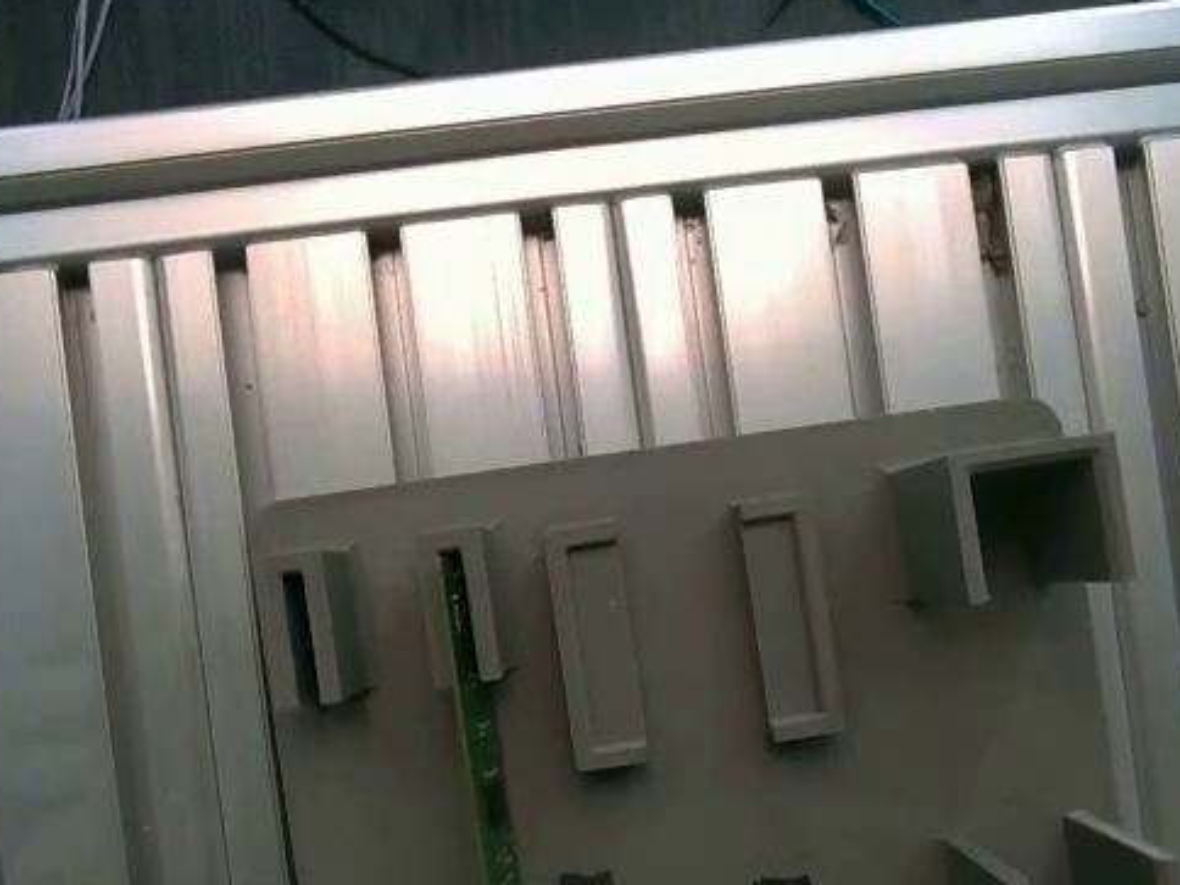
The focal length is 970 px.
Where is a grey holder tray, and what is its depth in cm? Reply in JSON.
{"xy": [781, 654], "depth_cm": 23.3}
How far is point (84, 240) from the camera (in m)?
0.244
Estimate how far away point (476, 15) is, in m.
1.081
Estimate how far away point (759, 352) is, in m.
0.251
